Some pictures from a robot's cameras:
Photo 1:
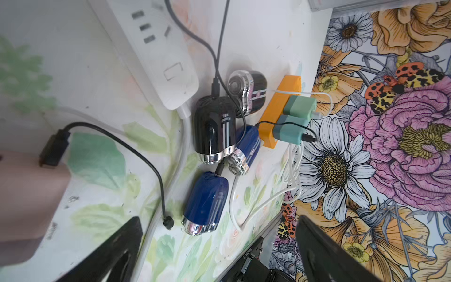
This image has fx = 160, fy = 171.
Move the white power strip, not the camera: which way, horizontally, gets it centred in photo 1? Right
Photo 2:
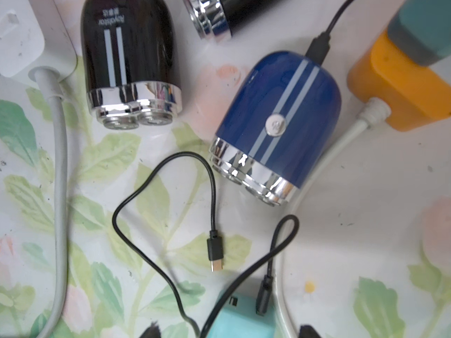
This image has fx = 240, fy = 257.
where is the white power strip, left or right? Left
